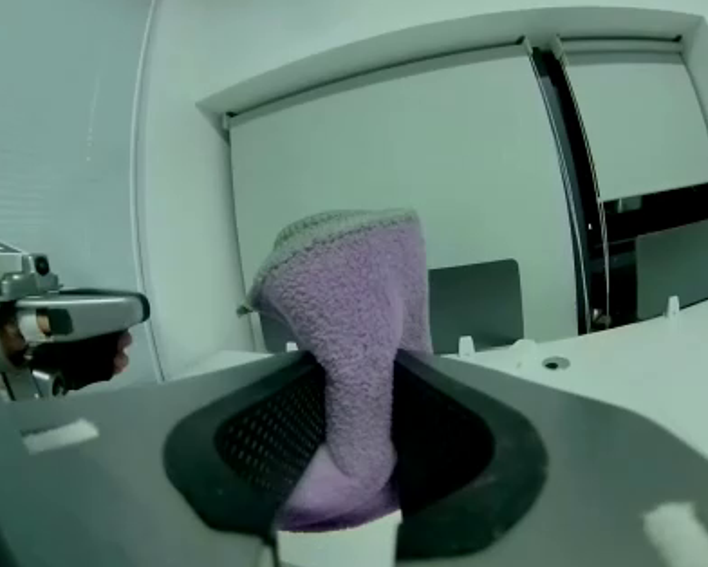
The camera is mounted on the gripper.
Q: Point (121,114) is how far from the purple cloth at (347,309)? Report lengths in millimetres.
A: approximately 1129 mm
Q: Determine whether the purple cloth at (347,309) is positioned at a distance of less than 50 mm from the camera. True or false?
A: false
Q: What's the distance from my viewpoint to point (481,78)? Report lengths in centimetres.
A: approximately 73.8 cm
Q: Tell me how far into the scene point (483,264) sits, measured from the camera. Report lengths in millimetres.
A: approximately 691 mm
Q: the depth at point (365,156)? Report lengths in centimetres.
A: approximately 91.7 cm
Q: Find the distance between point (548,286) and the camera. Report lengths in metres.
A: approximately 0.828 m
